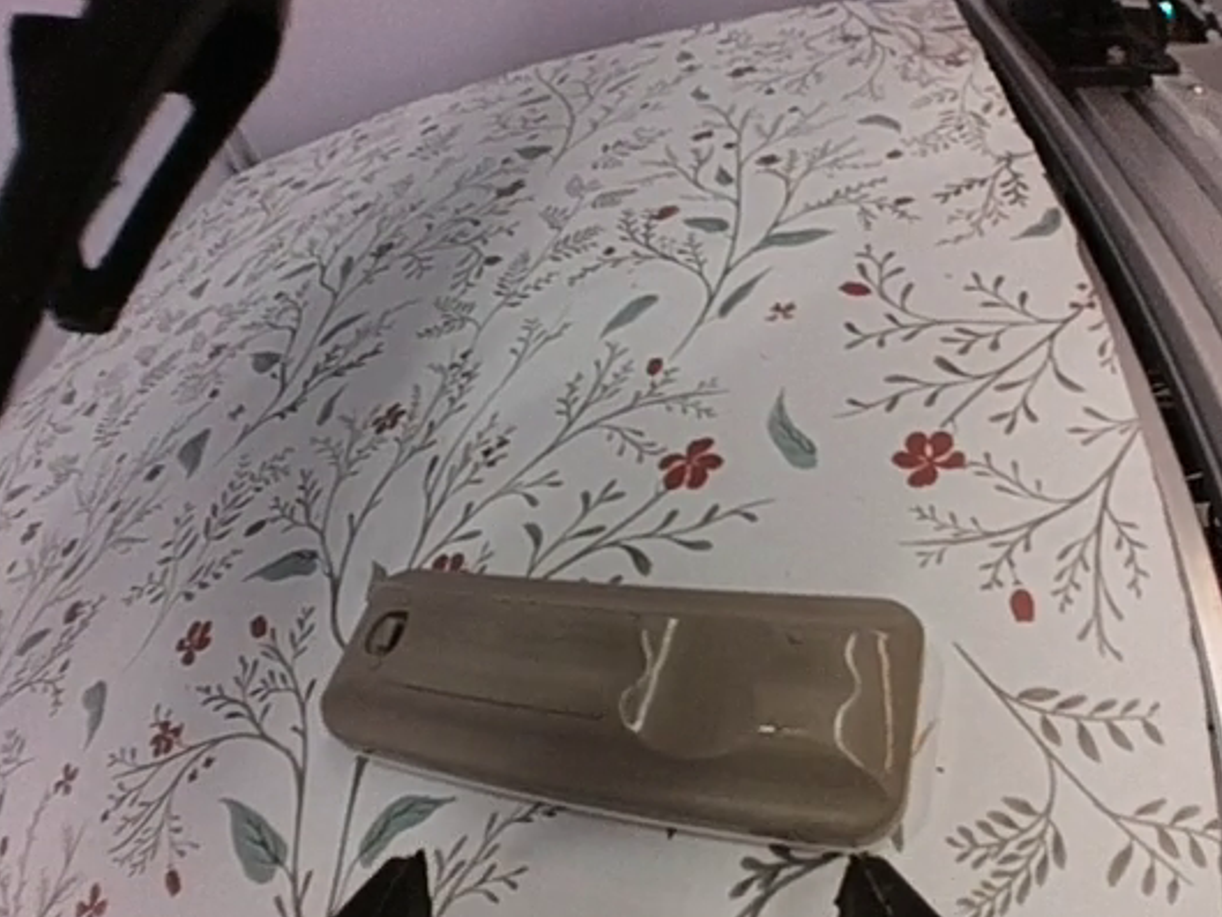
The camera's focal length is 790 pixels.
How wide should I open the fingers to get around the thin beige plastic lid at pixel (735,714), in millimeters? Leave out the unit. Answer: 45
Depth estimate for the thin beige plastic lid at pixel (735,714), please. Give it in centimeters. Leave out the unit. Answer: 13.5
